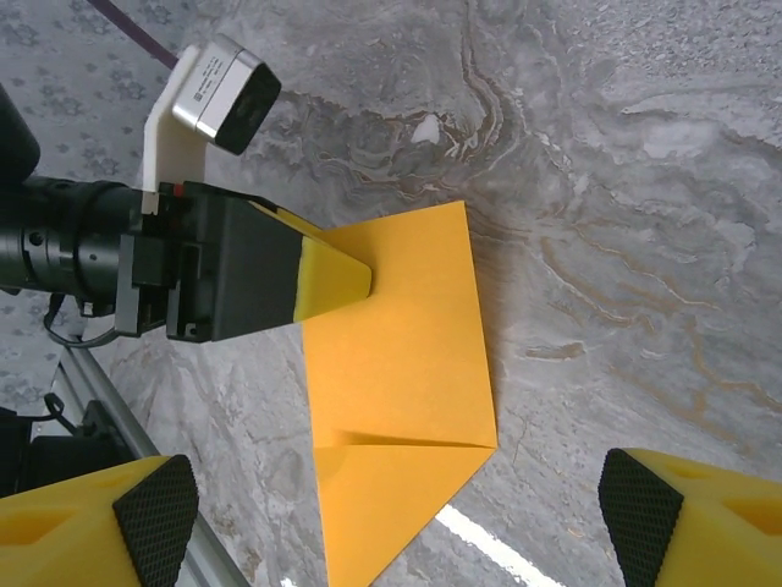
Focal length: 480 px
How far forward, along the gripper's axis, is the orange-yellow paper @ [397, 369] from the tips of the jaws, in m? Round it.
Approximately 0.12 metres.
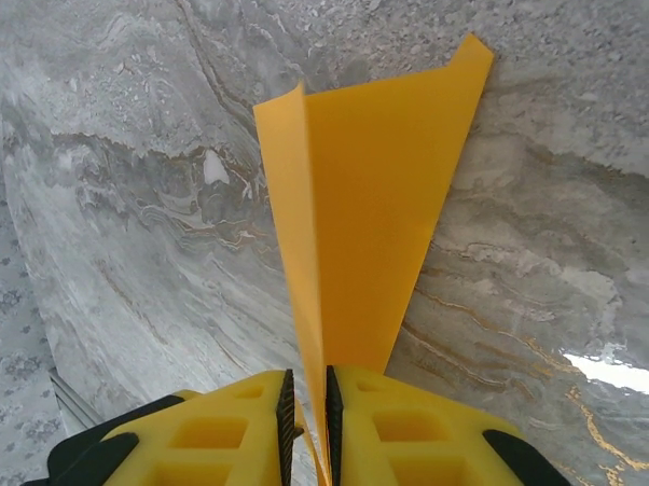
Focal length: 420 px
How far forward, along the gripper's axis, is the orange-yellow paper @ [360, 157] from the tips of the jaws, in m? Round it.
Approximately 0.06 metres.
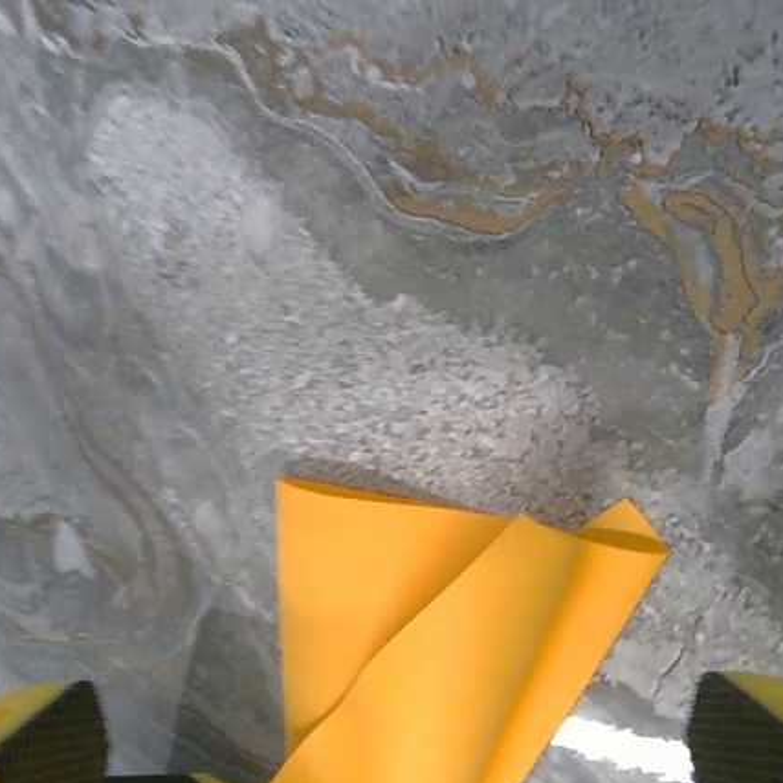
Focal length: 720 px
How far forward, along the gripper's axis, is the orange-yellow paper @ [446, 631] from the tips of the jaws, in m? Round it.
Approximately 0.03 metres.
